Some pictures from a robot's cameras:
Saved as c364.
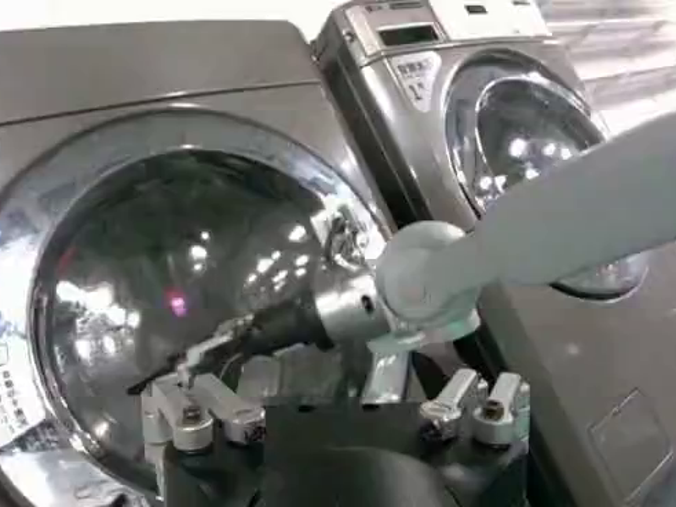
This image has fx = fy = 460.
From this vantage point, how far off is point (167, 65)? about 634 millimeters
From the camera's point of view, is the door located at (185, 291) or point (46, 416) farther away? the door located at (185, 291)
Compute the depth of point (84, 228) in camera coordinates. about 516 millimeters
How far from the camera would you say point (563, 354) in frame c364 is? about 796 millimeters
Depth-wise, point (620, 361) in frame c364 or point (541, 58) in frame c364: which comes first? point (620, 361) in frame c364
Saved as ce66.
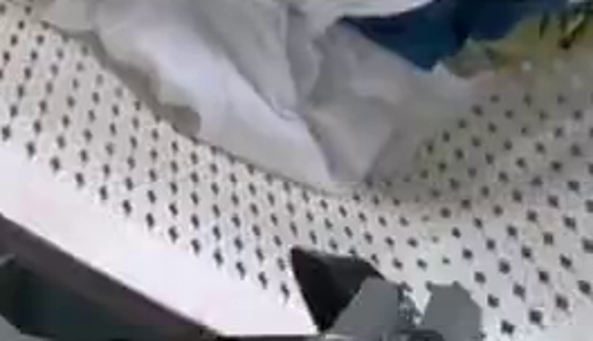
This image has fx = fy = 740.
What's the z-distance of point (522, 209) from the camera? about 372 millimeters
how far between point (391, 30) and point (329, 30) about 26 millimeters
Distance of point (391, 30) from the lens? about 313 millimeters
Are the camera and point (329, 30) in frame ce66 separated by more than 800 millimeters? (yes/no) no
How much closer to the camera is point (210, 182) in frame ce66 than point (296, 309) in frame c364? 93 millimeters
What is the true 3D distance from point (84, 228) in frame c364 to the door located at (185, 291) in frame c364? about 144 millimeters
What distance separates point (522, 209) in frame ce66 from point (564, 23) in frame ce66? about 87 millimeters
